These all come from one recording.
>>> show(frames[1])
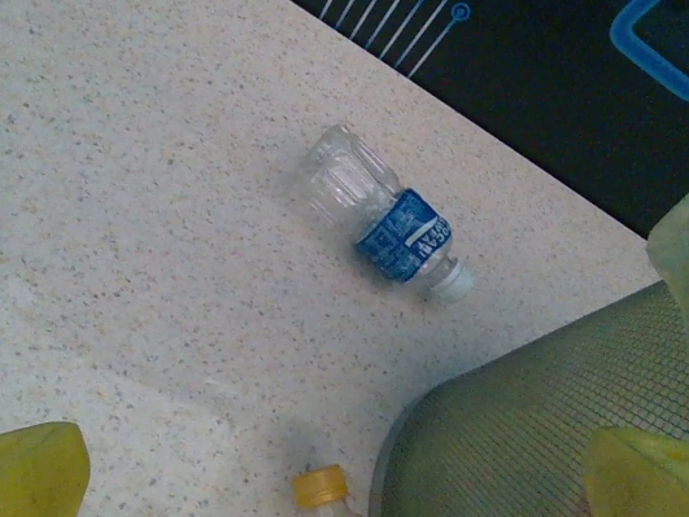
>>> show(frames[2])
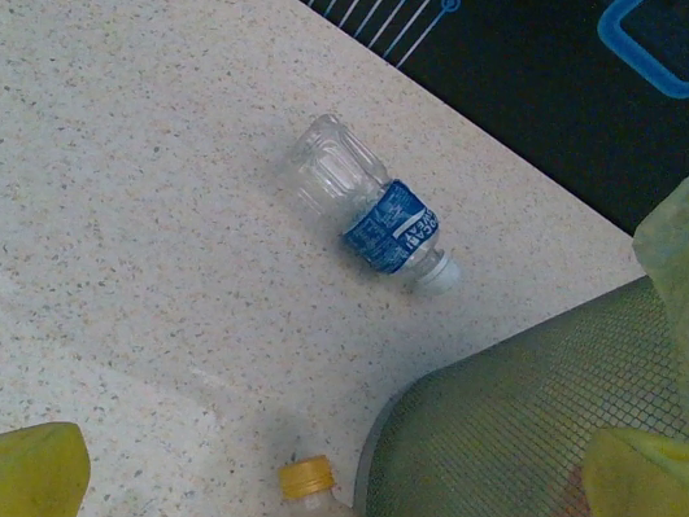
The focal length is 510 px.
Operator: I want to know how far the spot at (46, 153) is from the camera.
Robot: about 0.316 m
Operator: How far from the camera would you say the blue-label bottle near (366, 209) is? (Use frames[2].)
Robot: about 0.369 m
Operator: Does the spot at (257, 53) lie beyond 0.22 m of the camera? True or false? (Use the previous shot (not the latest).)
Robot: true
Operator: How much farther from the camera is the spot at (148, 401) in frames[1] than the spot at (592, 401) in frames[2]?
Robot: 0.089 m
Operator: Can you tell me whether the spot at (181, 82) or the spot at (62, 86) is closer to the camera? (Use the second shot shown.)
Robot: the spot at (62, 86)
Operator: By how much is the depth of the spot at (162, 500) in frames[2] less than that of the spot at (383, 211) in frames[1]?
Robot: 0.096 m
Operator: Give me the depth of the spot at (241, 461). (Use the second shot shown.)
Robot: about 0.304 m
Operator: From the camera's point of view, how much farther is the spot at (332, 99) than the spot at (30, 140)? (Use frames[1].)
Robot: about 0.151 m
